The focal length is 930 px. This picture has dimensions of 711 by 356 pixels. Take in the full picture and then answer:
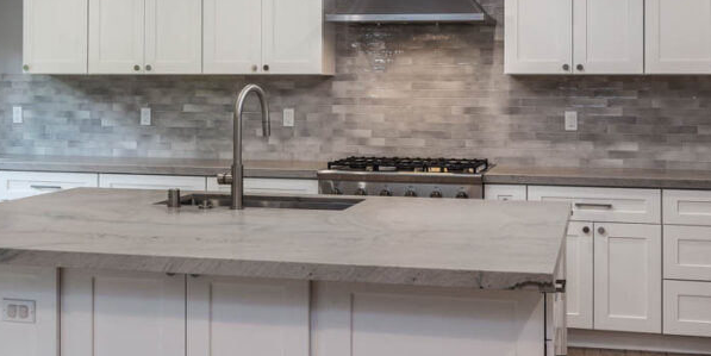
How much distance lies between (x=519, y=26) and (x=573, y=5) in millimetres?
293

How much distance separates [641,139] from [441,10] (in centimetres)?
131

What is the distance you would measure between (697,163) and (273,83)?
8.11 ft

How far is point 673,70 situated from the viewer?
4738 millimetres

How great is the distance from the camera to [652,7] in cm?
473

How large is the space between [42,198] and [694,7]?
10.7ft

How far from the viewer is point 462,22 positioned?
5.12 m

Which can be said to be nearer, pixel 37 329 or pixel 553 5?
pixel 37 329

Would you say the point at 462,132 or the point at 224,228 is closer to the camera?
the point at 224,228

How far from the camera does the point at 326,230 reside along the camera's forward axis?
2.64 m

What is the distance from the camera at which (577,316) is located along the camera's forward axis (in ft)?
15.2

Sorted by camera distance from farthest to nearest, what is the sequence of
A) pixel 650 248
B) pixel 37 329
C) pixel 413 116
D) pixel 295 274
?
pixel 413 116, pixel 650 248, pixel 37 329, pixel 295 274

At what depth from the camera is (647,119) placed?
5081mm

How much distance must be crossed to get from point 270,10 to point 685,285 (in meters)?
2.63

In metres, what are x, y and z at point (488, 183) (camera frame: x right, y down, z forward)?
(0.67, 0.03, 4.68)

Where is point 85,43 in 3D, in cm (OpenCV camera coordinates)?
(-159, -79, 551)

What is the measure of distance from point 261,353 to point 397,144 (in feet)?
10.1

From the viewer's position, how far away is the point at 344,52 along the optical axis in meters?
5.49

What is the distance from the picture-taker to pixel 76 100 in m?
5.94

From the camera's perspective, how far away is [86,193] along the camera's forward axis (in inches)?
141

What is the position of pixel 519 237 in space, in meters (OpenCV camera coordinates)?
(0.45, 0.16, 2.53)

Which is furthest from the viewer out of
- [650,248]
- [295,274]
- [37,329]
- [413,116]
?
[413,116]

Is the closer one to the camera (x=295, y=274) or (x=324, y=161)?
(x=295, y=274)
